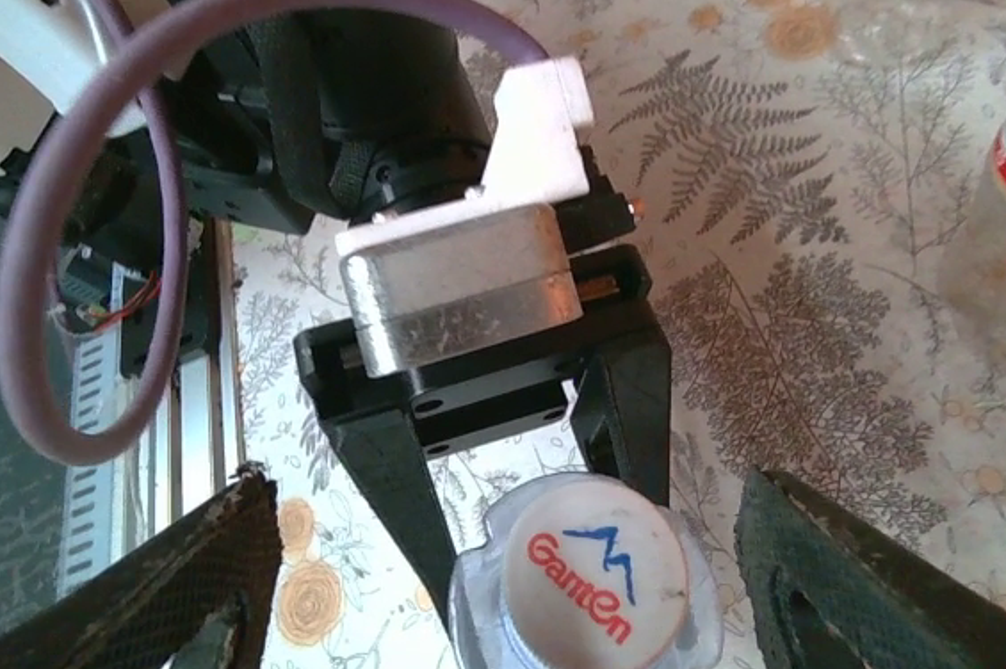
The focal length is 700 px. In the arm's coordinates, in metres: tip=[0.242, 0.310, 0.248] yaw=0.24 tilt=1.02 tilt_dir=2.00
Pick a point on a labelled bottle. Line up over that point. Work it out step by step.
Labelled bottle: pixel (584, 598)
Where the gripper would land: (546, 533)
Offset right in the picture ≈ 0.006 m
Offset up in the picture ≈ -0.010 m
Picture right, in the arm's axes = (cos(yaw), sin(yaw)) = (cos(0.24), sin(0.24)) = (0.971, 0.238)
Picture up, in the arm's axes = (-sin(yaw), cos(yaw)) = (-0.238, 0.971)
Move = offset right × picture right + offset up × picture up = 0.006 × (0.971, 0.238) + (-0.010) × (-0.238, 0.971) = (0.008, -0.008) m
Goal = tip + move = (0.242, 0.310) + (0.008, -0.008) = (0.250, 0.302) m
Distance to move = √(0.008² + (-0.008)²) = 0.011 m
Lined up to begin with (within 0.02 m)? 0.011 < 0.02, so yes
